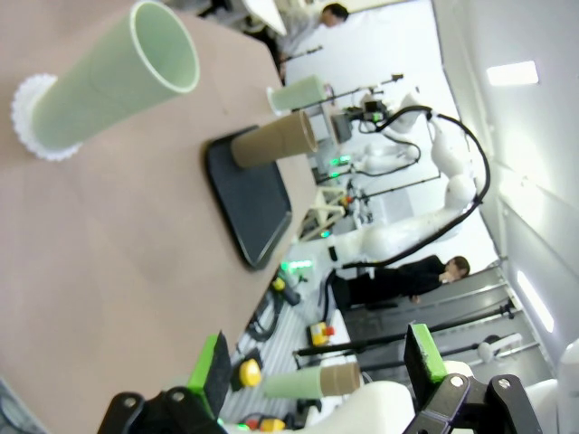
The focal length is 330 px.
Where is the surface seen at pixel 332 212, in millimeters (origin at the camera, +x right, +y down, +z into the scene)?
(306, -65, 2366)

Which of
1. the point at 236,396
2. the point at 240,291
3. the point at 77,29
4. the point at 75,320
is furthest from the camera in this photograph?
the point at 236,396

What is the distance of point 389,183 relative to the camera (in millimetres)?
3023

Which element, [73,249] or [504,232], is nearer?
[73,249]

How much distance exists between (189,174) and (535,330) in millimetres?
4096

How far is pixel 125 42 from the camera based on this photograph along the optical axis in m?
0.182

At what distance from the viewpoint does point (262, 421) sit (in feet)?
2.242

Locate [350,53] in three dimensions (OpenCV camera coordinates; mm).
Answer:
(657, -1828, 3225)

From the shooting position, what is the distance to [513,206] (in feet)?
10.111

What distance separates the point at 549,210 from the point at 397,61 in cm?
222.9

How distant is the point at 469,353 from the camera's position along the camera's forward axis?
2.968 metres

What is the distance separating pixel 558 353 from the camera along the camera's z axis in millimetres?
2453

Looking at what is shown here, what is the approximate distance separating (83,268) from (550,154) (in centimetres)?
316.0

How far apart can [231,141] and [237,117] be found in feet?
0.329

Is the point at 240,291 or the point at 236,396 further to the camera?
the point at 236,396

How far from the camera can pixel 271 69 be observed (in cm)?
109.0

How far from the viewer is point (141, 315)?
0.337m

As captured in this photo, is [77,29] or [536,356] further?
[536,356]

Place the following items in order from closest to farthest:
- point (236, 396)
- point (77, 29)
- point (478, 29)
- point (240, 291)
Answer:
point (77, 29) → point (240, 291) → point (236, 396) → point (478, 29)

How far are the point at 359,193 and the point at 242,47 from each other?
2355 mm

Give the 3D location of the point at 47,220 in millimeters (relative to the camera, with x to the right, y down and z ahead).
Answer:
(-225, -2, 248)

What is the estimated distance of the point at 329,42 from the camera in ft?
10.437

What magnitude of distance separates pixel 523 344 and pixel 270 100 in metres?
3.725
